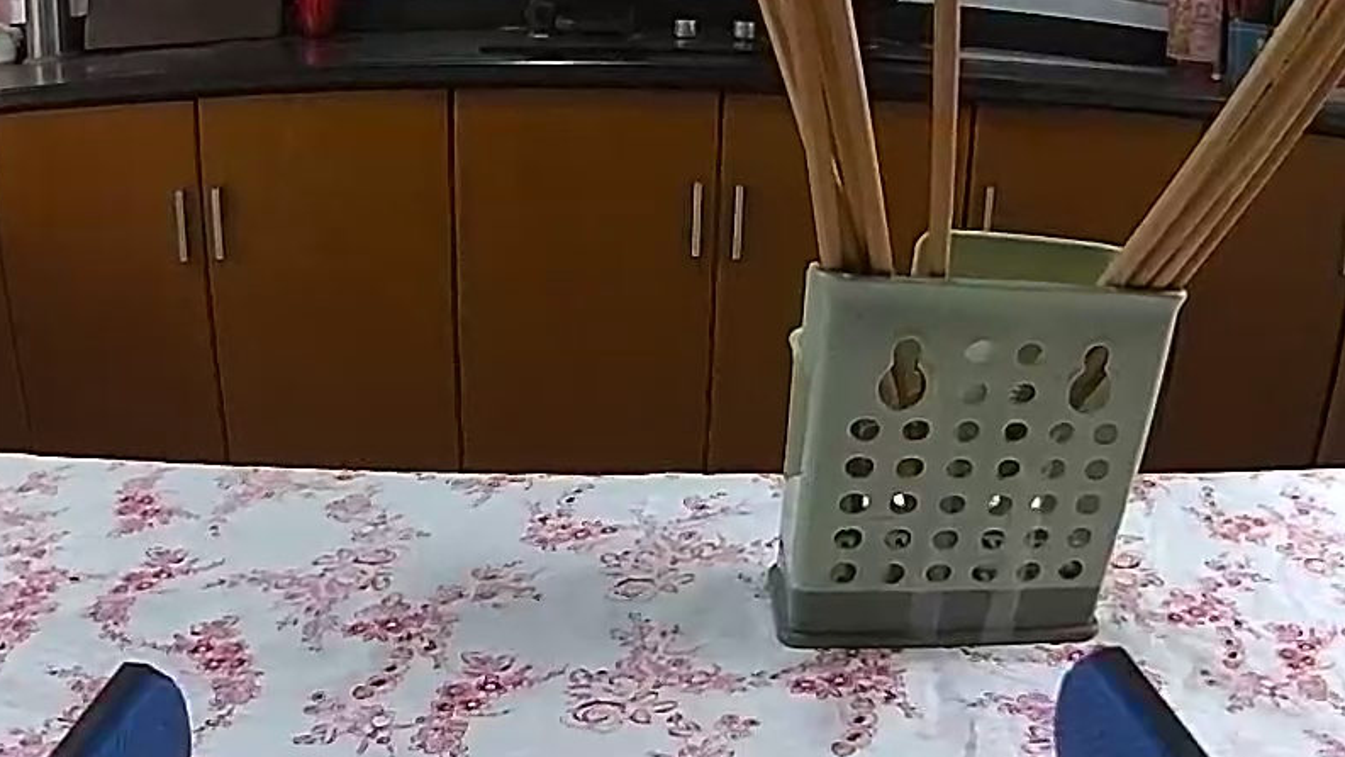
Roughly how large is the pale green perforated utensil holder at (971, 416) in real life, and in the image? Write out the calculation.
Real span: about 15.2 cm
Edge pixels: (954, 643), (997, 234)
Span in pixels = sqrt((997 - 954)^2 + (643 - 234)^2) = 411 px
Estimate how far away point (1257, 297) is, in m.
1.53
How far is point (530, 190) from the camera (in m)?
1.45
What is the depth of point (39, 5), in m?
1.74
